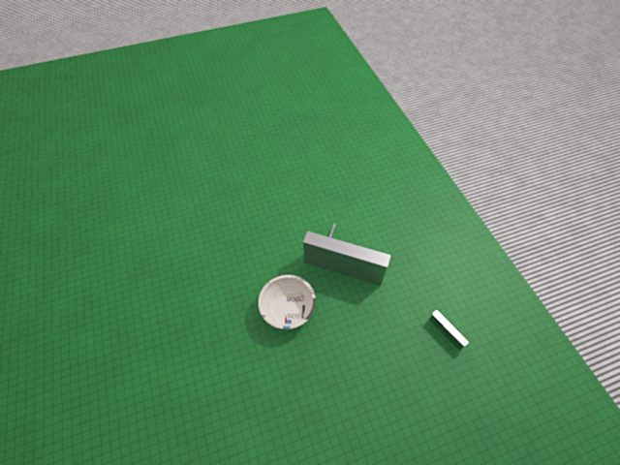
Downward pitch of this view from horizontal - 57 deg
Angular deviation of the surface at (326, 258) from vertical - 0 deg
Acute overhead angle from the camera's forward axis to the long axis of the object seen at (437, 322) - 38 deg
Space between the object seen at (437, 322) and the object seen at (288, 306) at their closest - 189 mm
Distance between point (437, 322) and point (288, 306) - 245 mm
